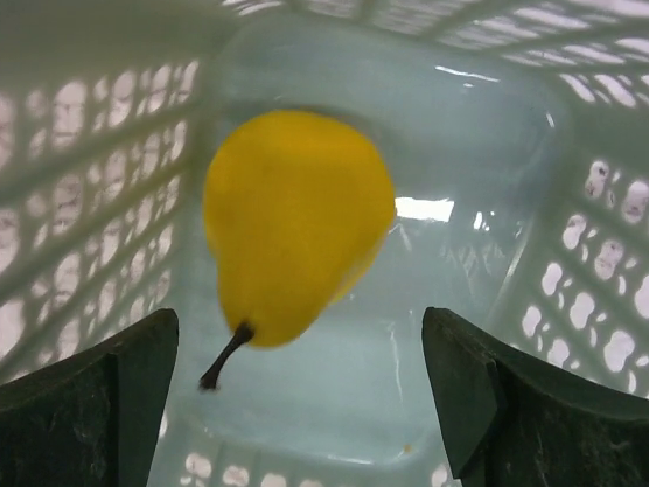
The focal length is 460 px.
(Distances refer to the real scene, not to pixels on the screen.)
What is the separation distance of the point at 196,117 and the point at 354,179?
2.85 inches

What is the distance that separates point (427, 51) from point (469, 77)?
0.020 m

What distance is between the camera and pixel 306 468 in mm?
273

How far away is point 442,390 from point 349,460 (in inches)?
7.33

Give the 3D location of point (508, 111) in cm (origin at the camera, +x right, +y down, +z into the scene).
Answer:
(7.6, -5.4, 19.1)

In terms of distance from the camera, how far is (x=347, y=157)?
0.191m

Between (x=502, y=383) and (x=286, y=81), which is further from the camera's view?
(x=286, y=81)

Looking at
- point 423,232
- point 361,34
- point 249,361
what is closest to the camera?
point 361,34

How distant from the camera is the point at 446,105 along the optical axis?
19.2 cm

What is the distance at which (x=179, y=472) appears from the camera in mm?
251

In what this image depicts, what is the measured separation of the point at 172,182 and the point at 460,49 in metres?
0.134

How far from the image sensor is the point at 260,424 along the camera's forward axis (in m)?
0.273

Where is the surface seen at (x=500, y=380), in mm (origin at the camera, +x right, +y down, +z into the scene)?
(34, 27, 89)

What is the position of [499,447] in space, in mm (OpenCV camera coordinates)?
(34, 40, 88)

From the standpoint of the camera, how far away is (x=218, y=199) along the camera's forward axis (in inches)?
7.55

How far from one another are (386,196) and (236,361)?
0.416 feet

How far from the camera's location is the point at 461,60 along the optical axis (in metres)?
0.185

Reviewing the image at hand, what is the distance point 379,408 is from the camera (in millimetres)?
265

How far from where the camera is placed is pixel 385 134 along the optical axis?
0.198 metres

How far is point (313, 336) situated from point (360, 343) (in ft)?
0.083

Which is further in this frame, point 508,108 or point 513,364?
point 508,108

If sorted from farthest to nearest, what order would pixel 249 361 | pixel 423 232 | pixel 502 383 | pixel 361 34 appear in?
1. pixel 249 361
2. pixel 423 232
3. pixel 361 34
4. pixel 502 383
